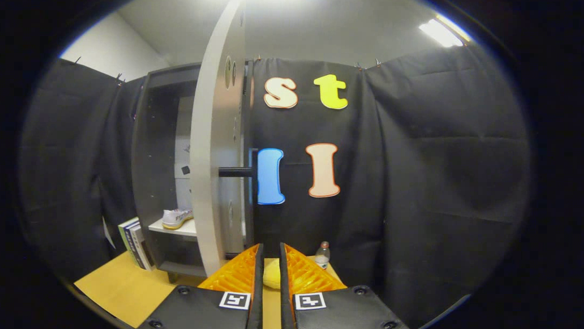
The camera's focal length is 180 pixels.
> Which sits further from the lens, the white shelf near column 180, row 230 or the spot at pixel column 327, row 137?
The spot at pixel column 327, row 137
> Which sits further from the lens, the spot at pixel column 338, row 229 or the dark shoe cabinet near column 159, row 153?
The spot at pixel column 338, row 229
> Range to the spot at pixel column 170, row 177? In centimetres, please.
Around 63.6 centimetres
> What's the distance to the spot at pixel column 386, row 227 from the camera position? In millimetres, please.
Around 783 millimetres
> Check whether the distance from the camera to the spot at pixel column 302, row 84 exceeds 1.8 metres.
No
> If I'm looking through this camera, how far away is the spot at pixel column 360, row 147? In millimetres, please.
Around 953 millimetres
